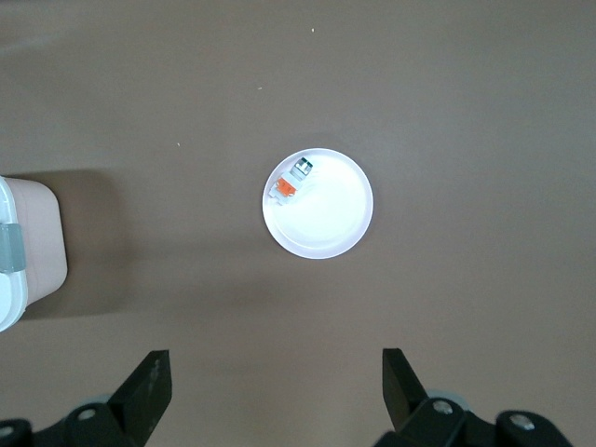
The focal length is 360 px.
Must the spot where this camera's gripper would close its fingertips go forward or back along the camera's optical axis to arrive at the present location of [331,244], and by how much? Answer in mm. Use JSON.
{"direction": "forward", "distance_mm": 456}

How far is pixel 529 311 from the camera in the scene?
2.066 ft

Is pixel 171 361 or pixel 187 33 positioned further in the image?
pixel 171 361

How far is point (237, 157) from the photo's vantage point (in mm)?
614

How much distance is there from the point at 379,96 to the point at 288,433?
0.621 metres

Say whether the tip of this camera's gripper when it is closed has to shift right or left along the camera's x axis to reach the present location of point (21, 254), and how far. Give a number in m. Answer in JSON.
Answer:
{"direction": "left", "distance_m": 0.370}

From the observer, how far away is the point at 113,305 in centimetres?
64.2

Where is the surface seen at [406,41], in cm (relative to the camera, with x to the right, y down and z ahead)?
(17.6, -30.3, 59.1)

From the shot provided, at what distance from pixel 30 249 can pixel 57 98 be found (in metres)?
0.267

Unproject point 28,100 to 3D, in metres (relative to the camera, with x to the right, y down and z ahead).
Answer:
(-0.465, -0.214, 0.610)

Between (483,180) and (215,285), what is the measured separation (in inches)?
19.58

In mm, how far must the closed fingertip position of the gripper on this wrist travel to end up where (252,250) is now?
471

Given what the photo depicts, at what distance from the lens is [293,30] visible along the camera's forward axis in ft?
1.943

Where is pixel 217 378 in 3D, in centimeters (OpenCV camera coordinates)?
(-15.0, 27.9, 65.1)

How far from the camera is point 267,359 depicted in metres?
0.646

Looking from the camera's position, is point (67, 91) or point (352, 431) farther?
point (352, 431)

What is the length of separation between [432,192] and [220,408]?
0.542m

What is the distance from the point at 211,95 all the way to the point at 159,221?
0.233 m

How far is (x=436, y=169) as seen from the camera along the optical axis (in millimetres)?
610

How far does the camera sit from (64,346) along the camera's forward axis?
65.0 centimetres

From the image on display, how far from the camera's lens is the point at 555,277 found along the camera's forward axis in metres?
0.623

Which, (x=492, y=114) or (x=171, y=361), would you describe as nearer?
(x=492, y=114)

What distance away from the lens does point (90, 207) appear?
2.054 feet

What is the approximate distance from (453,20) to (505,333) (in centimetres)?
54.4

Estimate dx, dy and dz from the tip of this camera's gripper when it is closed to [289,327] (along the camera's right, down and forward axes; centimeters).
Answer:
(-0.9, 12.2, 47.6)
